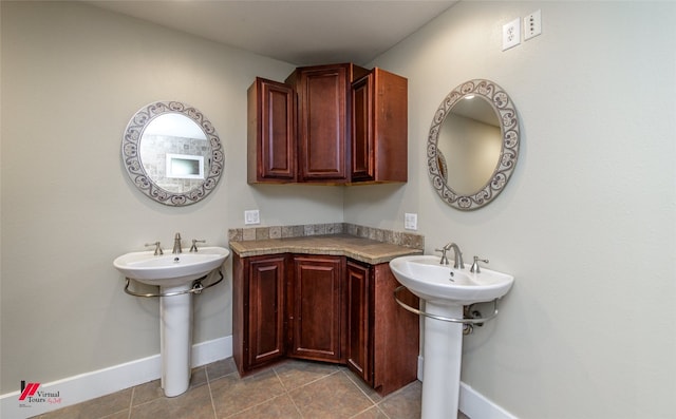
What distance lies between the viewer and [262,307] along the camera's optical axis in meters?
1.92

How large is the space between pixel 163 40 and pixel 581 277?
288cm

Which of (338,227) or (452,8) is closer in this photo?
(452,8)

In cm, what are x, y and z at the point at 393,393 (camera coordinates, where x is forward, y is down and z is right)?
(176, 122, 37)

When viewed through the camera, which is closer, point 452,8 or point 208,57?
point 452,8

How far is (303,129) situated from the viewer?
2.16m

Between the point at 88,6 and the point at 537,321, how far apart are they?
319 centimetres

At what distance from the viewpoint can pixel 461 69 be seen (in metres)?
1.64

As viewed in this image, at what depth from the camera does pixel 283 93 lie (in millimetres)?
2117

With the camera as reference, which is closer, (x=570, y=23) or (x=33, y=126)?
(x=570, y=23)

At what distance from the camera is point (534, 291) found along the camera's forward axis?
51.4 inches

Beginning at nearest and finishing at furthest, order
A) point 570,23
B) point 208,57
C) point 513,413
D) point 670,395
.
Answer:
point 670,395
point 570,23
point 513,413
point 208,57

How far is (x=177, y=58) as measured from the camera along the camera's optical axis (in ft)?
6.50

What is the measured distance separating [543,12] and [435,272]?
1.41 metres

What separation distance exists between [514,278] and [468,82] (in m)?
1.14

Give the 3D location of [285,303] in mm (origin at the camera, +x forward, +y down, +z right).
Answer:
(2010, 712, -396)

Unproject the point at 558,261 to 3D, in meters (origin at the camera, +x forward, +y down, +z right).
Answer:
(1.22, 0.24, 1.01)

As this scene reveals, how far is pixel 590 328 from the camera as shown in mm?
1120

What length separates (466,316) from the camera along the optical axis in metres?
1.59

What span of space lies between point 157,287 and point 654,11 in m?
2.90

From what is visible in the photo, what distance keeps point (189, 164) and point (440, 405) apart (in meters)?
2.24

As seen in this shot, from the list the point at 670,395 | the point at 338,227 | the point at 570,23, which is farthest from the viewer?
the point at 338,227

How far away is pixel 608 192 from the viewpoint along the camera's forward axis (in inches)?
42.0
